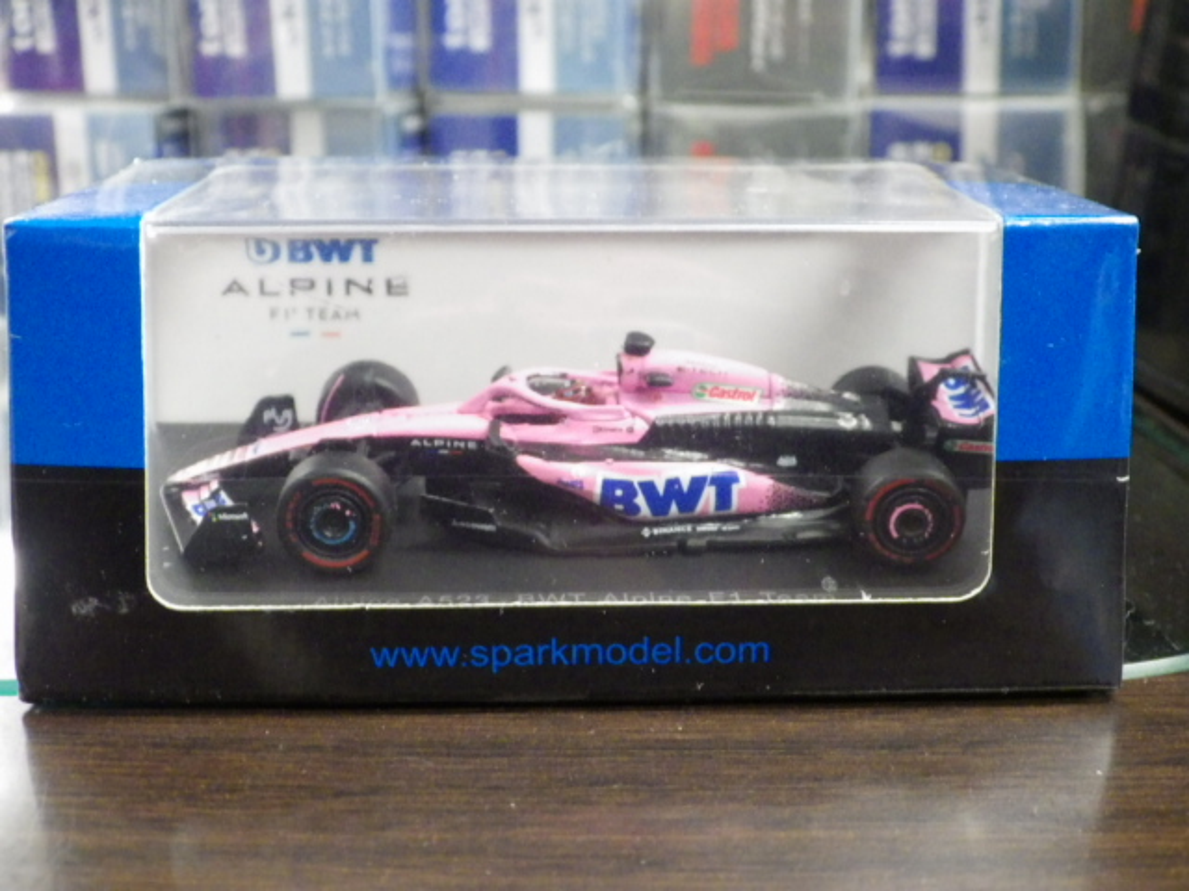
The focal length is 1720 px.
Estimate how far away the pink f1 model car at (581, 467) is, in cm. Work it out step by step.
Endpoints: (168, 477), (984, 462)
Real size ≈ 8.6 cm
Apparent size = √((984 − 168)² + (477 − 462)²) = 816 px
Depth = focal length × real size ÷ apparent size = 1720 × 8.6 ÷ 816 = 18.1 cm
